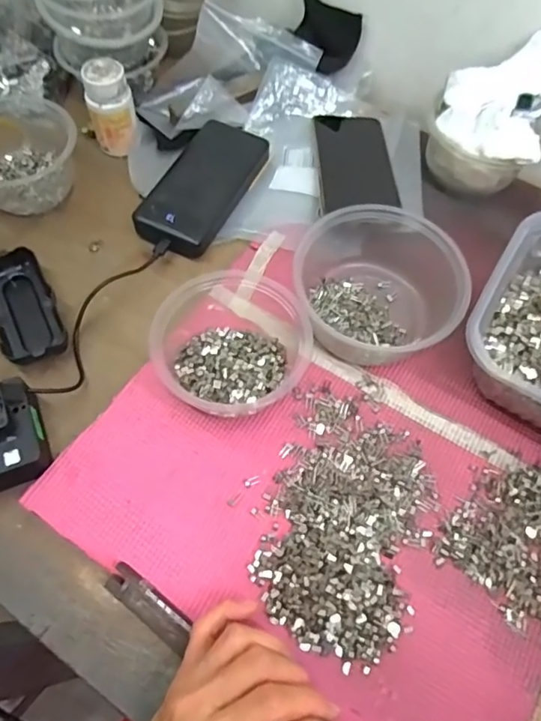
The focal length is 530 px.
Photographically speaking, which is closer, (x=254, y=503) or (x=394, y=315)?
(x=254, y=503)

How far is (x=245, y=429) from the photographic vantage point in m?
0.418

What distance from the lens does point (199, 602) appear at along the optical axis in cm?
36.0

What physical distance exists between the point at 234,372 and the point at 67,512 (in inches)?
6.26

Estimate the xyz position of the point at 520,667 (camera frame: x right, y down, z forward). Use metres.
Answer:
(0.164, 0.202, 0.349)

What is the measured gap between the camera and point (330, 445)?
41.1 cm

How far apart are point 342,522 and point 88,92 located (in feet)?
1.475

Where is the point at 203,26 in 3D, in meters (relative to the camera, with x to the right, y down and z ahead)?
(-0.071, -0.355, 0.564)

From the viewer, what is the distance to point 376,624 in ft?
1.143

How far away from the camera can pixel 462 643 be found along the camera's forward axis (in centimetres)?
35.4

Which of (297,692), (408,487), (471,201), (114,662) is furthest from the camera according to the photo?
(471,201)

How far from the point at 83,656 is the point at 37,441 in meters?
0.150

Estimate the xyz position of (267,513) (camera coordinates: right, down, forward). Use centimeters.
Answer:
(-0.2, 11.1, 38.7)

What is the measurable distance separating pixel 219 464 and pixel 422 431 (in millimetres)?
163

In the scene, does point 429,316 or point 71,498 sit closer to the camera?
point 71,498

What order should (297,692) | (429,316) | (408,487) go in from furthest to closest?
(429,316)
(408,487)
(297,692)

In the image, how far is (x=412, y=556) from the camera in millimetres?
377

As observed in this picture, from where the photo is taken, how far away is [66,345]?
447mm

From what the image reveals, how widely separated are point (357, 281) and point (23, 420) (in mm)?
301

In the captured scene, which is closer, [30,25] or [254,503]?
[254,503]

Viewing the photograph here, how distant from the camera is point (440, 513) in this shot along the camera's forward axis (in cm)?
39.1

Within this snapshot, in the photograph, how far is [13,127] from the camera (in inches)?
21.98

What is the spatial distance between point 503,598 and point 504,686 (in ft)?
0.174
